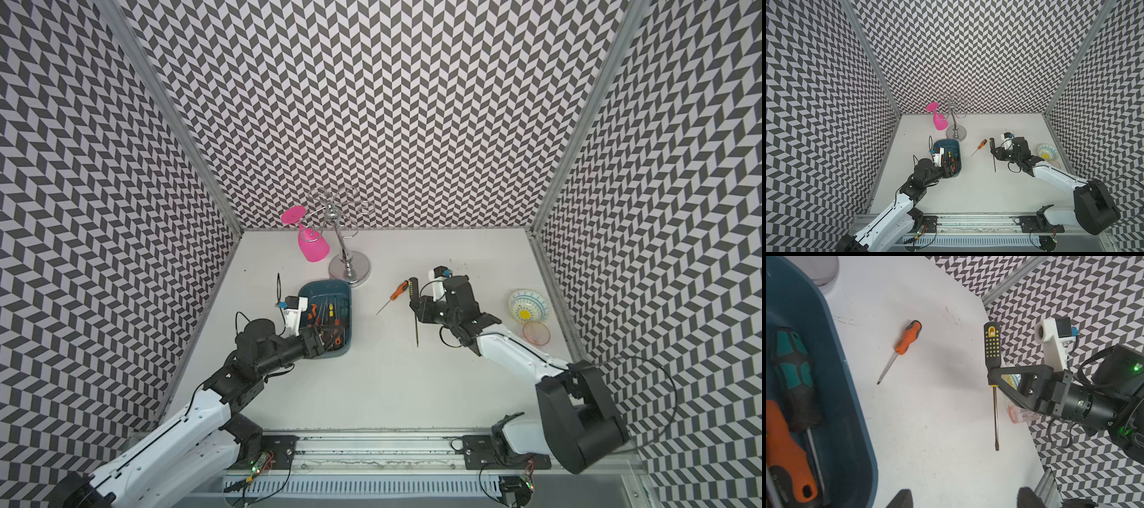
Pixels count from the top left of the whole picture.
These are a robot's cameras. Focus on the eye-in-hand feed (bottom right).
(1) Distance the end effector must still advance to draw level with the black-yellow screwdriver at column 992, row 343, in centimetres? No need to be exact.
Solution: About 23 cm
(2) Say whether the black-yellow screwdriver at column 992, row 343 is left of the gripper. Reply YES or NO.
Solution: NO
